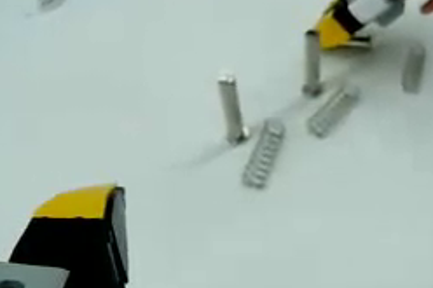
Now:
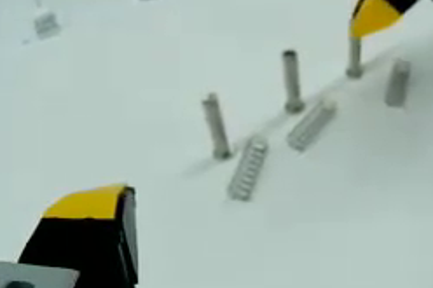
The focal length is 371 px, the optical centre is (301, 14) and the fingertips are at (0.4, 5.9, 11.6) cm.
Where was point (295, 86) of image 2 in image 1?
[315, 68]
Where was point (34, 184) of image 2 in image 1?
[32, 167]
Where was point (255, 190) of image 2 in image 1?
[270, 177]
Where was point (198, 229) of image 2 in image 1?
[208, 219]
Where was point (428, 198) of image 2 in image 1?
out of view
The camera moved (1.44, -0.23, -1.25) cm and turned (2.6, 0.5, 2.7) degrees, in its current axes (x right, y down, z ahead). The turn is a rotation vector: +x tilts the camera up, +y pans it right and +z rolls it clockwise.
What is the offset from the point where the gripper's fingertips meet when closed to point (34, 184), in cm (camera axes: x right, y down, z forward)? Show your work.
In image 1: (32, 167)
Lens distortion: too large to triangulate
Depth ≈ 22.5 cm
Right of the camera ≈ -22.2 cm
Down from the camera ≈ 14.1 cm
Offset = (right, down, depth) − fingertips = (-22.2, 14.1, 22.5) − (0.4, 5.9, 11.6) = (-22.6, 8.2, 10.9) cm
Between the fingers? no
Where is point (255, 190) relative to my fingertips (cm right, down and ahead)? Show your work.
In image 1: (270, 177)
Lens distortion: too large to triangulate
Depth ≈ 23.9 cm
Right of the camera ≈ -3.2 cm
Down from the camera ≈ 12.4 cm
Offset = (right, down, depth) − fingertips = (-3.2, 12.4, 23.9) − (0.4, 5.9, 11.6) = (-3.6, 6.5, 12.3) cm
Between the fingers? no
